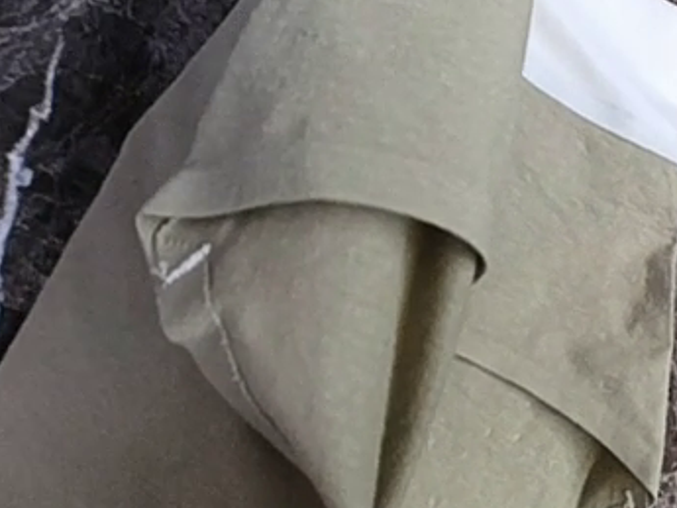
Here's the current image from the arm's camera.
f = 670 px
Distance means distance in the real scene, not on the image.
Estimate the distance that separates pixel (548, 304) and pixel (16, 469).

About 0.144 m.

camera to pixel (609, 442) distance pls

Pixel (609, 442) sits about 0.180 m away.

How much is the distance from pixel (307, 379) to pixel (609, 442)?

I get 0.127 m.

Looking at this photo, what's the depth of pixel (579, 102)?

About 0.197 m from the camera.

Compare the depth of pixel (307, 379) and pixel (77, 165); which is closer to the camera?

Looks like pixel (307, 379).

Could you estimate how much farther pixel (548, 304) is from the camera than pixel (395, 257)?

Depth difference is 0.090 m.

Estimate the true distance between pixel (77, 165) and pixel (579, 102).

Roughly 0.148 m in a straight line.

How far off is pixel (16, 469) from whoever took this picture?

0.136 m from the camera.

